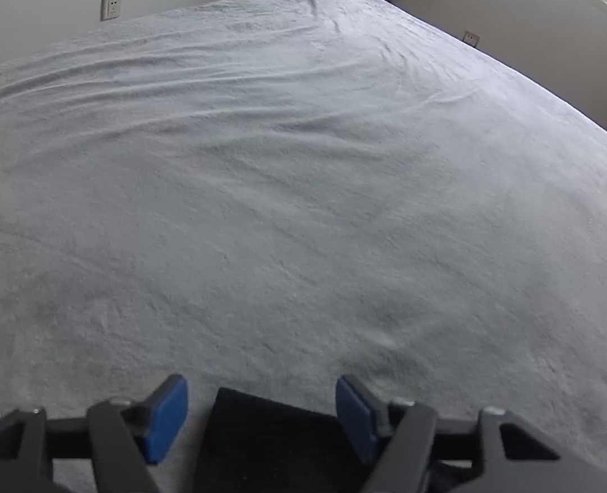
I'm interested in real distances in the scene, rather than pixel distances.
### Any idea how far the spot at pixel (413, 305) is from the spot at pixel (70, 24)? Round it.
Approx. 140 cm

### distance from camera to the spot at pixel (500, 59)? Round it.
Approx. 196 cm

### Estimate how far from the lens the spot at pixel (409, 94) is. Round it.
Approx. 67 cm

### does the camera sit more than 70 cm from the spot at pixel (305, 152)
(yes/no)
No

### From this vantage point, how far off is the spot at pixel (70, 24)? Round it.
Approx. 110 cm

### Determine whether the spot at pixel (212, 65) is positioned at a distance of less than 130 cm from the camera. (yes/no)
Yes

